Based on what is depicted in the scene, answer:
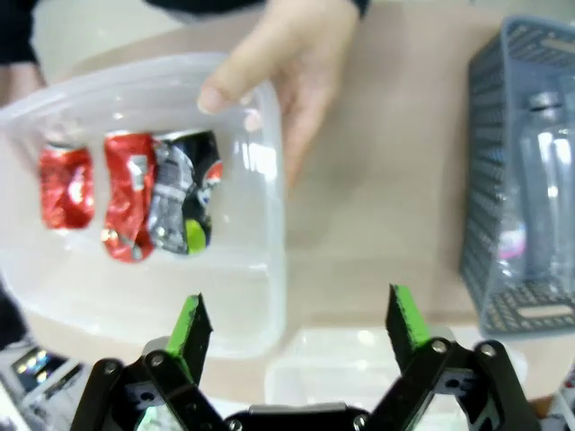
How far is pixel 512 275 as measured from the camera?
0.332 m

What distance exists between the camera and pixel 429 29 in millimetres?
305

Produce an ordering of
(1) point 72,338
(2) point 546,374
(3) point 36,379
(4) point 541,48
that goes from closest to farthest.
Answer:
(4) point 541,48 → (2) point 546,374 → (1) point 72,338 → (3) point 36,379

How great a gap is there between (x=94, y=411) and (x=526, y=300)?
421mm

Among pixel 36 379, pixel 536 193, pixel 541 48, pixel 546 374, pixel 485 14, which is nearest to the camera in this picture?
pixel 541 48

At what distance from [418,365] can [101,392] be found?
0.097 meters

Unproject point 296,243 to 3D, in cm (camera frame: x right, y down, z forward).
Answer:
(1.2, 2.7, 41.1)

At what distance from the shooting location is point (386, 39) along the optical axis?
1.050 feet

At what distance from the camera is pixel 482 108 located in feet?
0.903

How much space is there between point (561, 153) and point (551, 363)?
1.128ft

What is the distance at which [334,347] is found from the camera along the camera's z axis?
444mm

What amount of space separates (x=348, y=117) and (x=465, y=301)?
0.931ft

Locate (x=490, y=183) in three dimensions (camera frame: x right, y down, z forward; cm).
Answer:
(19.2, -3.7, 26.6)

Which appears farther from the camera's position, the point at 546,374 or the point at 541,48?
the point at 546,374

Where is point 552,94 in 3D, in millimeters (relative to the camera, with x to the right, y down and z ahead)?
(324, -156, 282)

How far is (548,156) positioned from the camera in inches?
12.13

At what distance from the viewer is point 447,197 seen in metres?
0.357

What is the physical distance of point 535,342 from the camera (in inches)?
14.84

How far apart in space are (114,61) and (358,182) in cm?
38.6

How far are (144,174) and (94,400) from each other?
0.209 m

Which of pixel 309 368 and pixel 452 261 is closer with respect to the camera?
pixel 452 261

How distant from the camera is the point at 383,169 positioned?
364mm

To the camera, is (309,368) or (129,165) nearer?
(129,165)
